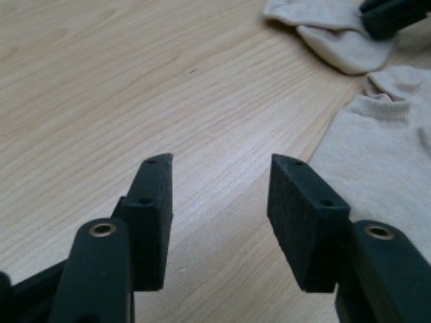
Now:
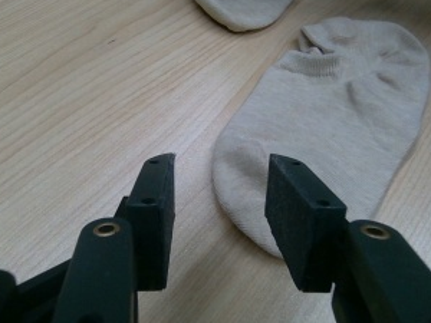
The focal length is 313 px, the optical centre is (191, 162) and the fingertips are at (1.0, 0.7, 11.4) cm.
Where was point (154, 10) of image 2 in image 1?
[230, 46]
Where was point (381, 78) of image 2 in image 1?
out of view
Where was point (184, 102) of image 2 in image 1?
[260, 131]
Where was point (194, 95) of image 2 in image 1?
[269, 126]
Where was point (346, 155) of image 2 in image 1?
[424, 197]
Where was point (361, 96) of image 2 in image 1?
out of view
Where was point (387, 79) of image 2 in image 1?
out of view
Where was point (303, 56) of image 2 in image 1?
[374, 102]
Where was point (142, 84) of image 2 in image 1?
[221, 112]
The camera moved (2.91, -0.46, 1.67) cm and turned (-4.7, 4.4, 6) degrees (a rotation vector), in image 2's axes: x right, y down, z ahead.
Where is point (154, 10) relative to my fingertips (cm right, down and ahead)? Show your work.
Same point in image 1: (230, 46)
Lens distortion: small
Corrected for the turn = (230, 46) rotated by (4.7, -4.4, -6) degrees = (193, 14)
Shift in x = 193 - 154 = 39 px
Pixels from centre = 193 - 191 = 2 px
Depth = (focal length · move right - pixels from centre · move ahead) / shift = (313 · 2.91 - 2 · 1.67) / 39 = (910.83 - 3.34) / 39 = 907.49 / 39 = 23.3 cm
Right of the camera = (x - centre x) · depth / focal length = (154 - 191) · 23.3 / 313 = -2.8 cm
Down from the camera = (y - centre y) · depth / focal length = (10 - 162) · 23.3 / 313 = -11.3 cm
From the fingertips = (right, down, depth) - fingertips = (-2.8, -11.3, 23.3) - (1.0, 0.7, 11.4) = (-3.8, -12.0, 11.9) cm
If I closed now, would that point be between the fingertips? no
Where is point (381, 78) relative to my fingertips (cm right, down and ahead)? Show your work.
Same point in image 1: out of view, so can't triangulate
Estimated depth ≈ 18.2 cm
Right of the camera ≈ 11.2 cm
Down from the camera ≈ -5.0 cm
From the fingertips = (right, down, depth) - fingertips = (11.2, -5.0, 18.2) - (1.0, 0.7, 11.4) = (10.2, -5.7, 6.8) cm
If I closed now, would that point be between the fingertips? no
